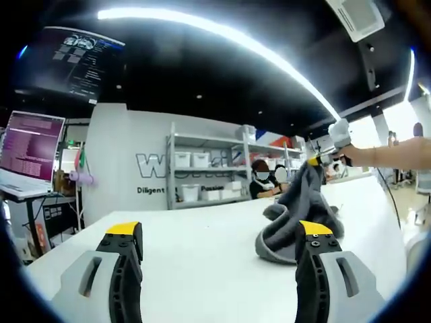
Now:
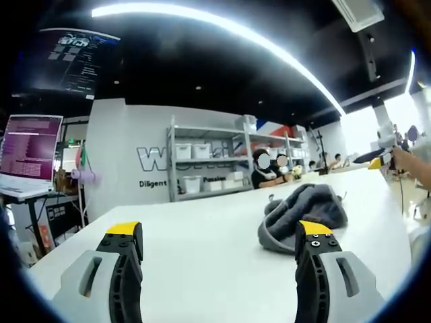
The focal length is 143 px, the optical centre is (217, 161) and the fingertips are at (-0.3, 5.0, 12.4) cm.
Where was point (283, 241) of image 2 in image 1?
[278, 252]
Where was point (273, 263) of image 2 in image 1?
[269, 272]
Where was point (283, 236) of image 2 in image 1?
[279, 246]
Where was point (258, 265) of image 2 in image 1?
[256, 273]
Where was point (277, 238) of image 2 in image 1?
[272, 249]
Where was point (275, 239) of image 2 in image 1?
[270, 250]
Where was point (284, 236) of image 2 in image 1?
[280, 246]
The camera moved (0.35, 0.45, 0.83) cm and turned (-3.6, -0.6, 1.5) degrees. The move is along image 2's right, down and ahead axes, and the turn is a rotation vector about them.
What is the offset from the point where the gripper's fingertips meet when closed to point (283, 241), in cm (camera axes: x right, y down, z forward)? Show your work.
Match in image 1: (278, 252)
Lens distortion: too large to triangulate
Depth: about 21.5 cm
Right of the camera: about 12.2 cm
Down from the camera: about 15.0 cm
Offset = (right, down, depth) - fingertips = (12.2, 15.0, 21.5) - (-0.3, 5.0, 12.4) = (12.5, 10.0, 9.1) cm
Between the fingers? no
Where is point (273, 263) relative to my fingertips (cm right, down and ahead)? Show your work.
Match in image 1: (269, 272)
Lens distortion: too large to triangulate
Depth: about 16.5 cm
Right of the camera: about 8.5 cm
Down from the camera: about 15.6 cm
Offset = (right, down, depth) - fingertips = (8.5, 15.6, 16.5) - (-0.3, 5.0, 12.4) = (8.8, 10.6, 4.1) cm
Between the fingers? no
